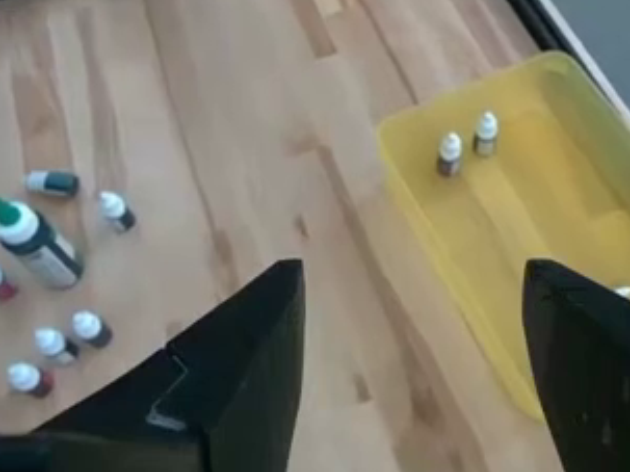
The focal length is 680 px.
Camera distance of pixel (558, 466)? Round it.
48 centimeters from the camera.
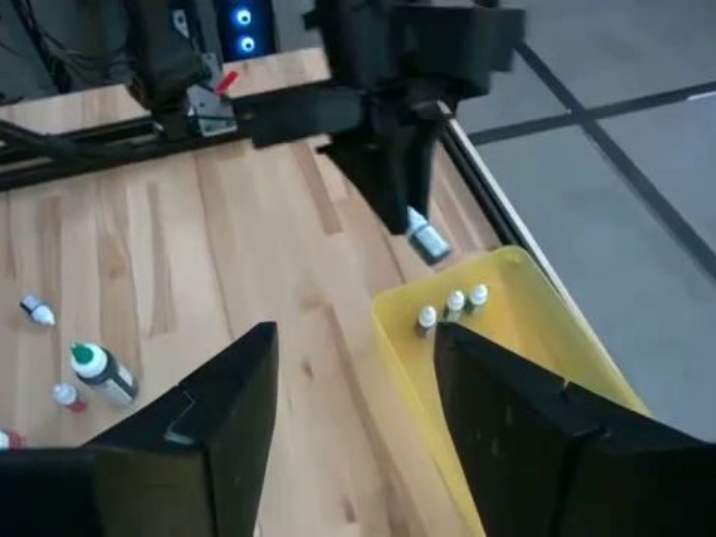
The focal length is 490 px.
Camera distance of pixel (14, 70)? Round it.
199 centimeters from the camera.
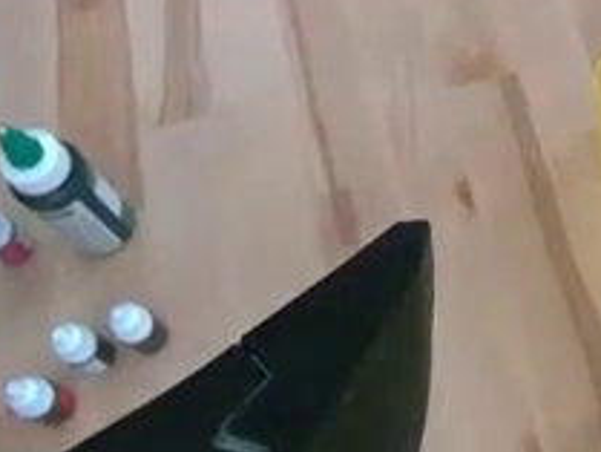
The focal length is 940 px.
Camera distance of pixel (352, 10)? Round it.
57 centimeters from the camera.
